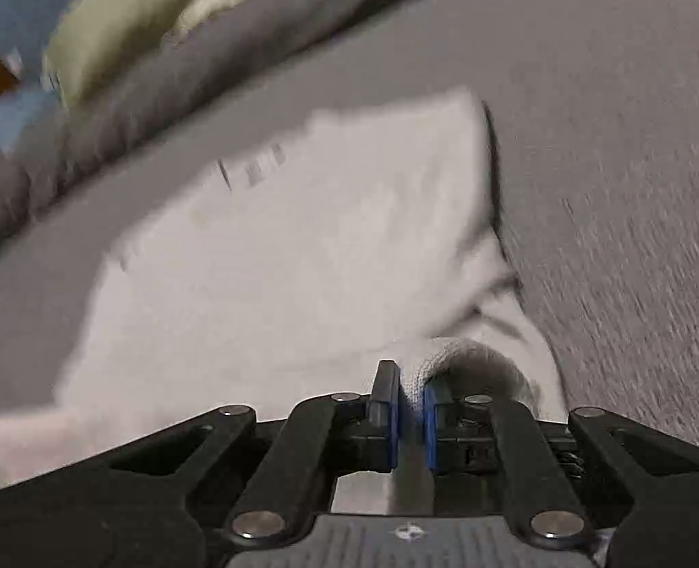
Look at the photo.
**Question:** Let me know the depth of pixel (52, 59). Roughly is fine.
**Answer:** ~101 centimeters.

**Question:** Let me know the depth of pixel (367, 305). Roughly is fine.
**Answer:** ~35 centimeters.

**Question:** Let me know the depth of pixel (349, 308). Roughly is fine.
**Answer:** ~36 centimeters.

**Question:** Let me know the depth of pixel (535, 117). Roughly is fine.
**Answer:** ~38 centimeters.

